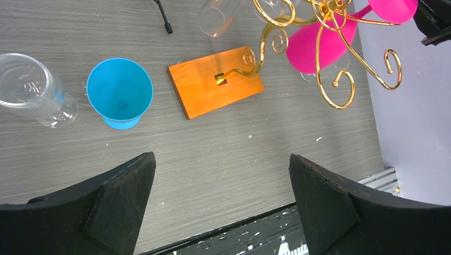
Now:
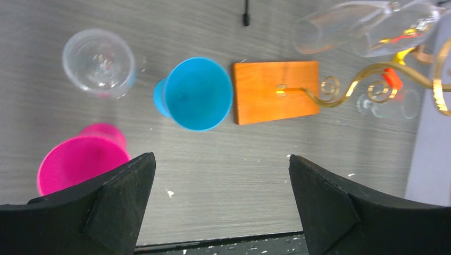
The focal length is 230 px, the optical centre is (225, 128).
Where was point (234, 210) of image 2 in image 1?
[213, 200]
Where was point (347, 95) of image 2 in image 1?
[261, 59]
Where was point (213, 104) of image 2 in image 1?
[144, 99]
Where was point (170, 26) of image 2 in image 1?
[101, 51]
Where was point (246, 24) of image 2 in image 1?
[169, 32]
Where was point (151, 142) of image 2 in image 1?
[111, 156]
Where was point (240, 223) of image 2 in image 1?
[223, 212]
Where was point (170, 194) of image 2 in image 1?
hidden
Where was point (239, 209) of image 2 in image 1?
[218, 198]
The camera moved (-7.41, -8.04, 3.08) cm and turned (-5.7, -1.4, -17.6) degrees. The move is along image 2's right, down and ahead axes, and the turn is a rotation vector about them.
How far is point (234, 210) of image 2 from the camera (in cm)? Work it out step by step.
Same point in image 1: (213, 200)
Lens distortion: small
Corrected for the turn = (213, 200) rotated by (5.7, 1.4, 17.6) degrees = (202, 170)
Disparity in y = 170 - 210 = -40 px
Pixels from centre = 170 - 128 = 42 px
Depth = (focal length · move down - pixels from centre · move ahead) / disparity = (230 · (-8.04) - 42 · 3.08) / (-40) = (-1849.2 - 129.36) / (-40) = -1978.56 / (-40) = 49.5 cm
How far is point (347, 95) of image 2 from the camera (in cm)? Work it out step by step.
Same point in image 1: (261, 59)
Lens distortion: small
Corrected for the turn = (261, 59) rotated by (5.7, 1.4, 17.6) degrees = (292, 49)
Disparity in x = 292 - 347 = -55 px
Pixels from centre = 292 - 225 = 67 px
Depth = (focal length · move right - pixels from centre · move ahead) / disparity = (230 · (-7.41) - 67 · 3.08) / (-55) = (-1704.3 - 206.36) / (-55) = -1910.66 / (-55) = 34.7 cm
